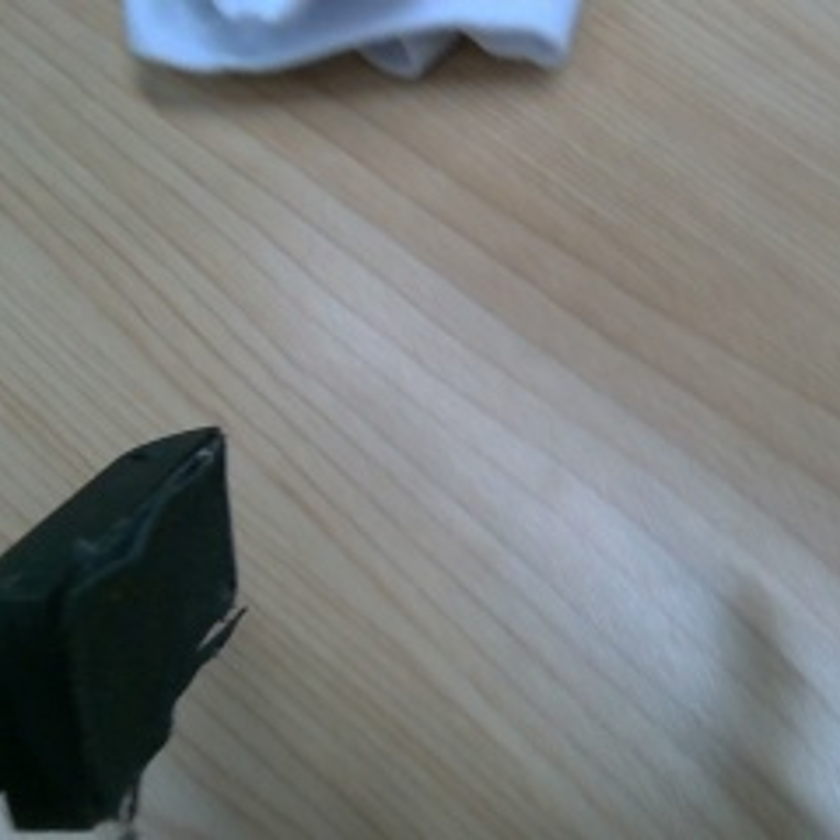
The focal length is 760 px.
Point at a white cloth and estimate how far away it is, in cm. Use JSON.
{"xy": [201, 36], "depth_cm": 18.6}
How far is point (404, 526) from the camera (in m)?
0.141
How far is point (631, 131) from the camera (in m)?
0.177
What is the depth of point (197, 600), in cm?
8.2
